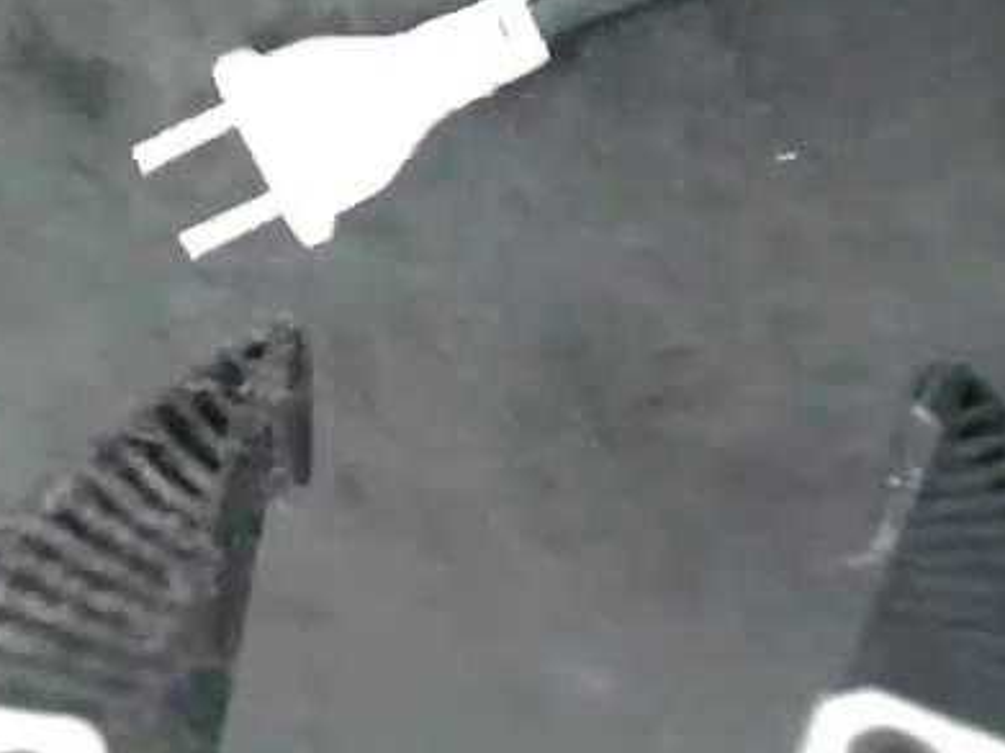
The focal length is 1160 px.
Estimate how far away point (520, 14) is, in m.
0.143
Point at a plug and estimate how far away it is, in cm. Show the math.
Position in the image: (332, 111)
Endpoints: (326, 39), (361, 199)
Size in pixels = √((361 − 326)² + (199 − 39)²) = 164 px
Physical size ≈ 2.1 cm
Depth = focal length × physical size / size in pixels = 1160 × 2.1 / 164 = 14.9 cm
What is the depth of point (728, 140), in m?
0.148
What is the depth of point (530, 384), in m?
0.165
